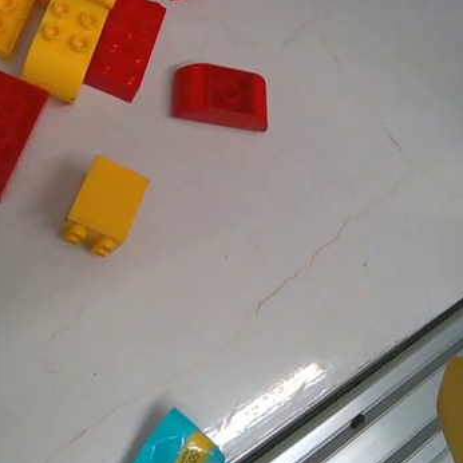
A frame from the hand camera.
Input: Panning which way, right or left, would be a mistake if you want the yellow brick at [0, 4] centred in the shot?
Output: right
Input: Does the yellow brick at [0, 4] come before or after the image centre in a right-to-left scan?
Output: after
